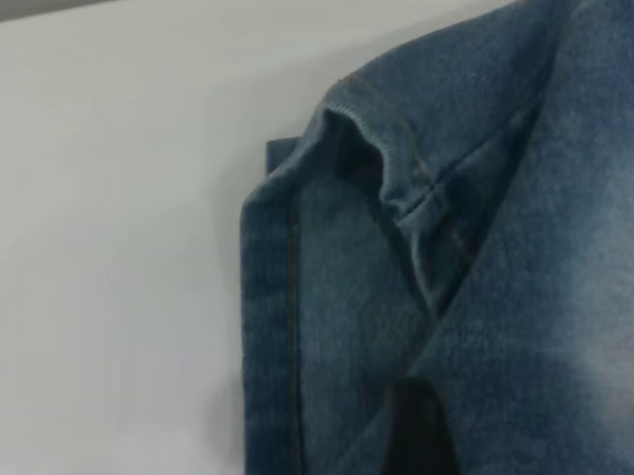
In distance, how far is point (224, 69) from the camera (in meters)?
0.255

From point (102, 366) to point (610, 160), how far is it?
15.2 cm

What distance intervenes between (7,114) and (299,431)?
0.467 ft

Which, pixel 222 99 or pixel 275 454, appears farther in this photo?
pixel 222 99

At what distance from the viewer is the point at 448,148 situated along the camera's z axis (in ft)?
0.681

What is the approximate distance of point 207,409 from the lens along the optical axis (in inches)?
8.61

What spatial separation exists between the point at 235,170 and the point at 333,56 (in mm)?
52

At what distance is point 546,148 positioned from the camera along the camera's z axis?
0.190m

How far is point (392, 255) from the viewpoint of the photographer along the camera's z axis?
0.706ft

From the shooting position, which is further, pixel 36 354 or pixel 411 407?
pixel 36 354

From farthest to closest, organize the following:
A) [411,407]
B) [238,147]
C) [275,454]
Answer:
1. [238,147]
2. [275,454]
3. [411,407]

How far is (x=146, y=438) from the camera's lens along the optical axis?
0.710ft

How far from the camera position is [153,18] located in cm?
26.1

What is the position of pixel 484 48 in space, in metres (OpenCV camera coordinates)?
(0.047, -0.054, 0.217)

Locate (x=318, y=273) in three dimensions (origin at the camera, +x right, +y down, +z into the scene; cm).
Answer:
(0.1, 1.1, 22.0)

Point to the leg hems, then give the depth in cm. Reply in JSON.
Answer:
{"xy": [293, 332], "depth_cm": 21.7}

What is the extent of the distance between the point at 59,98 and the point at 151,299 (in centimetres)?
7.7

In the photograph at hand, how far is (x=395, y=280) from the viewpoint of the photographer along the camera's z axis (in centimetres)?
21.2
